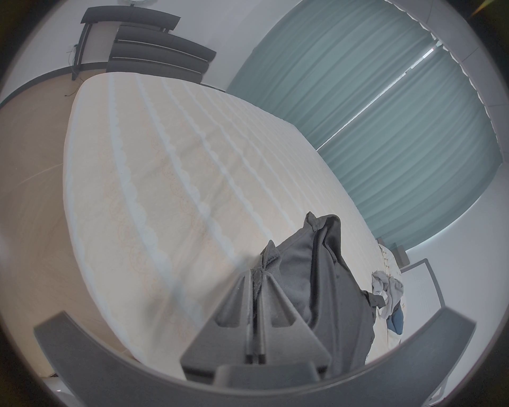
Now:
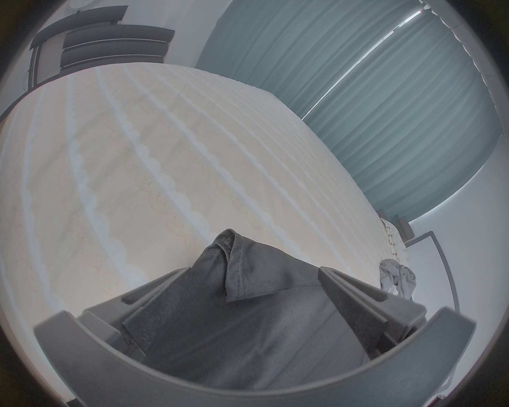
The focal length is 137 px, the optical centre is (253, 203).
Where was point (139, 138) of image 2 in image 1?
[243, 154]
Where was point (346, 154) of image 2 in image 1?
[352, 185]
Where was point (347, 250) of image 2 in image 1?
[345, 247]
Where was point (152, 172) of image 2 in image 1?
[255, 175]
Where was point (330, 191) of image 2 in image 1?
[336, 209]
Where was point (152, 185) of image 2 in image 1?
[257, 181]
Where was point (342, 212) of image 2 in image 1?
[344, 225]
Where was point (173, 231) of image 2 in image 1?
[269, 204]
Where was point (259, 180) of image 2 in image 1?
[298, 191]
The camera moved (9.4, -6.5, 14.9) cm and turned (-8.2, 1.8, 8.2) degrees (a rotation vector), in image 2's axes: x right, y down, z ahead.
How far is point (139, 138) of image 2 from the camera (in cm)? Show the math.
Same point in image 1: (243, 154)
Lens distortion: too large to triangulate
Depth: about 13.4 cm
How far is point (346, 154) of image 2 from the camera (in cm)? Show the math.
Same point in image 1: (352, 185)
Lens distortion: too large to triangulate
Depth: about 114.1 cm
